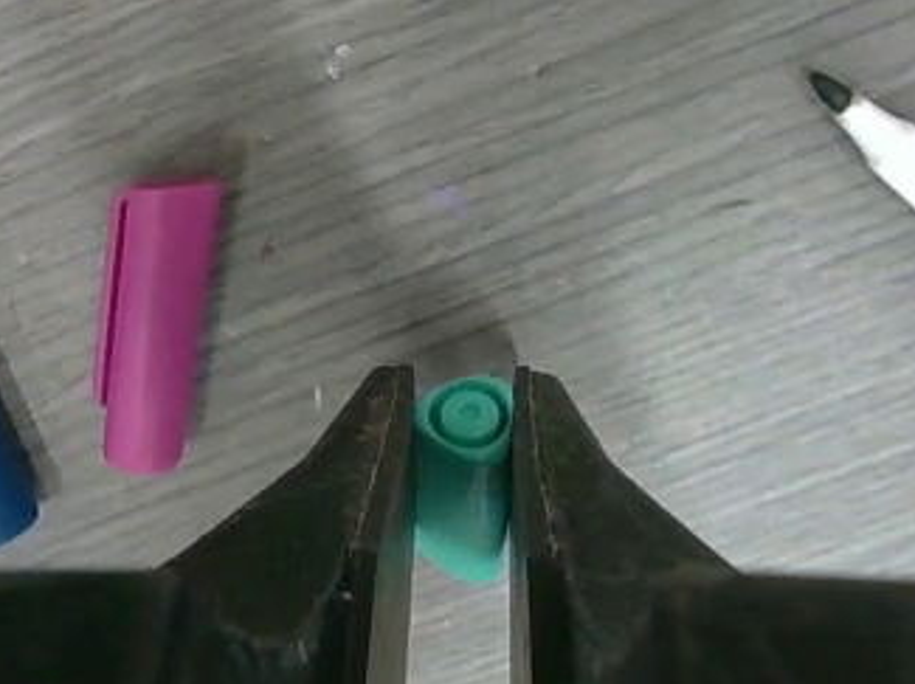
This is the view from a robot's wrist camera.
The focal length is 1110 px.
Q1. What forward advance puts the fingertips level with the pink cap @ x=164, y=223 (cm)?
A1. 1.2 cm

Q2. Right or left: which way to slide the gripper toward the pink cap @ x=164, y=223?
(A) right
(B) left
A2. B

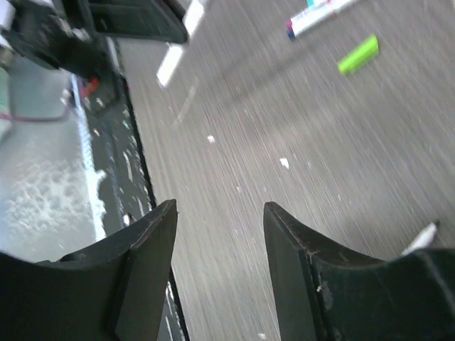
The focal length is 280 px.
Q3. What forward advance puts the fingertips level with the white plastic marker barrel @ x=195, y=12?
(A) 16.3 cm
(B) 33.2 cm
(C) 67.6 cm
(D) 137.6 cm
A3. A

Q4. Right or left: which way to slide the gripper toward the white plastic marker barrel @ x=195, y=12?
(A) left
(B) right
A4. A

